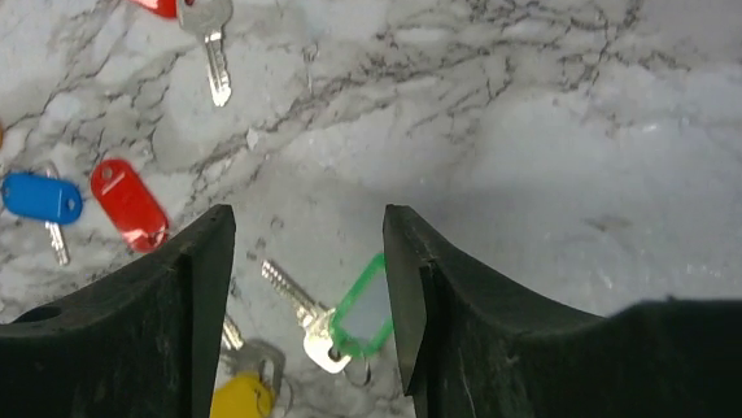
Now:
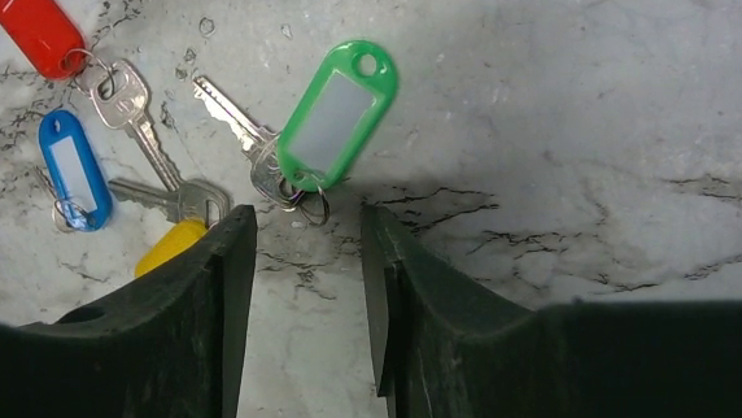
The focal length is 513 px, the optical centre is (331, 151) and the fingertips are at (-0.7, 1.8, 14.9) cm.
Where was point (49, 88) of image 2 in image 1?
[129, 254]
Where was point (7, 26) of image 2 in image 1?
[104, 205]
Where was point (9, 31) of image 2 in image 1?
[106, 209]
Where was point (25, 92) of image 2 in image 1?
[105, 255]
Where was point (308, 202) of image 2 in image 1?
[352, 366]
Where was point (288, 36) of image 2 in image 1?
[343, 239]
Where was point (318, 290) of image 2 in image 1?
out of view
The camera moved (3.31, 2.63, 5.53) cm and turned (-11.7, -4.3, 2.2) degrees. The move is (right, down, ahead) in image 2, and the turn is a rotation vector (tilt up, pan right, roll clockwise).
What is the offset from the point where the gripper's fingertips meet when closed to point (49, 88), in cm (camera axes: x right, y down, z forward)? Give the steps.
In image 1: (129, 254)
Lens distortion: small
With the camera's turn undone = (129, 254) rotated by (11.7, 4.3, -2.2) degrees = (178, 153)
Disparity in x = 178 - 49 = 129 px
Pixels from centre = 178 - 331 = -153 px
Depth = (focal length * move right - pixels from centre * move ahead) / disparity = (513 * 3.31 - (-153) * 5.53) / 129 = (1698.03 - (-846.09)) / 129 = 2544.12 / 129 = 19.7 cm
Right of the camera = (x - centre x) * depth / focal length = (49 - 331) * 19.7 / 513 = -10.8 cm
Down from the camera = (y - centre y) * depth / focal length = (88 - 151) * 19.7 / 513 = -2.4 cm
Offset = (right, down, depth) - fingertips = (-10.8, -2.4, 19.7) - (-0.7, 1.8, 14.9) = (-10.1, -4.2, 4.8) cm
Between the fingers? no
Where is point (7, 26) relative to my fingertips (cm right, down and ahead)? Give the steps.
In image 1: (104, 205)
Lens distortion: small
With the camera's turn undone = (104, 205) rotated by (11.7, 4.3, -2.2) degrees = (149, 108)
Disparity in x = 149 - 7 = 142 px
Pixels from centre = 149 - 331 = -182 px
Depth = (focal length * move right - pixels from centre * move ahead) / disparity = (513 * 3.31 - (-182) * 5.53) / 142 = (1698.03 - (-1006.46)) / 142 = 2704.49 / 142 = 19.0 cm
Right of the camera ≈ -12.2 cm
Down from the camera ≈ -4.7 cm
Offset = (right, down, depth) - fingertips = (-12.2, -4.7, 19.0) - (-0.7, 1.8, 14.9) = (-11.5, -6.5, 4.1) cm
Between the fingers? no
